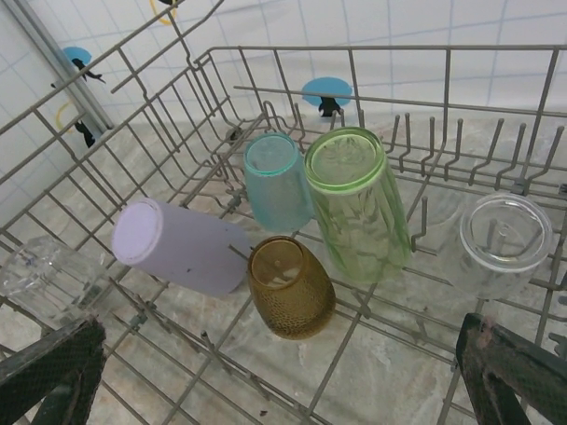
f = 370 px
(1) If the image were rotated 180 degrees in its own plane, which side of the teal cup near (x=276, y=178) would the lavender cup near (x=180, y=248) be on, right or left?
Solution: Right.
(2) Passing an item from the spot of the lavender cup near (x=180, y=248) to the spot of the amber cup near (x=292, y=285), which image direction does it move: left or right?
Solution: Right.
